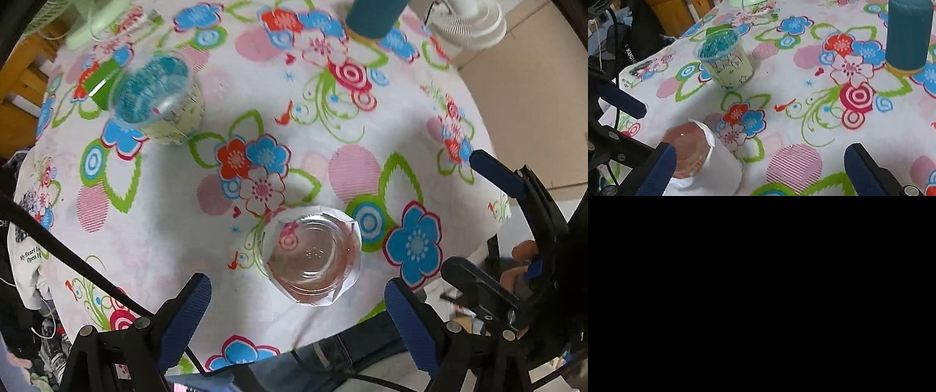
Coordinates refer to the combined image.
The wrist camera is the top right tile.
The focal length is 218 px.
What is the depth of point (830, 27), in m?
0.392
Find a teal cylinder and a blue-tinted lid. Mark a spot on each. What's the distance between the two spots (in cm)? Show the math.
Teal cylinder: pixel (907, 33), depth ≈ 21.5 cm
Blue-tinted lid: pixel (719, 45), depth ≈ 34.9 cm
Offset across the image ≈ 24.7 cm
Depth offset = 34.9 - 21.5 = 13.4 cm
Straight-line distance = √(offset across the image² + depth offset²) = √(24.7² + 13.4²) = 28.1 cm
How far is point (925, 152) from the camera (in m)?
0.173
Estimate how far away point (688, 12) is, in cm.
94.4
